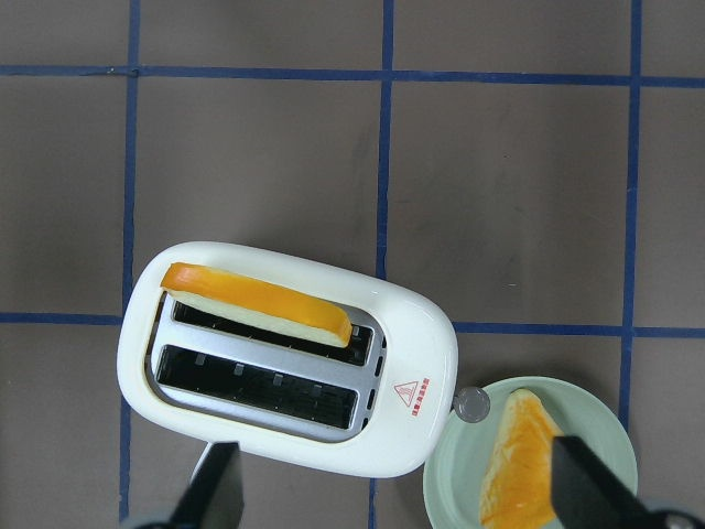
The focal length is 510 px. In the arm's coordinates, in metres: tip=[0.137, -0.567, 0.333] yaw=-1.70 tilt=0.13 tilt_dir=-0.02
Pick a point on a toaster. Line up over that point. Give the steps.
Toaster: at (360, 408)
Where the gripper would land: (378, 362)
Error right in the image ≈ -0.012 m
Error up in the image ≈ -0.030 m
Image right, in the arm's axes = (cos(yaw), sin(yaw)) = (cos(-1.70), sin(-1.70)) = (-0.129, -0.992)
Image up, in the arm's axes = (-sin(yaw), cos(yaw)) = (0.992, -0.129)
Move = error right · image right + error up · image up = -0.012 · (-0.129, -0.992) + (-0.030) · (0.992, -0.129) = (-0.028, 0.016) m
Goal = tip + move = (0.137, -0.567) + (-0.028, 0.016) = (0.109, -0.551) m
Length of the move = √((-0.028)² + 0.016²) = 0.032 m
Lined up before moving (within 0.02 m)? 0.032 ≥ 0.02, so no
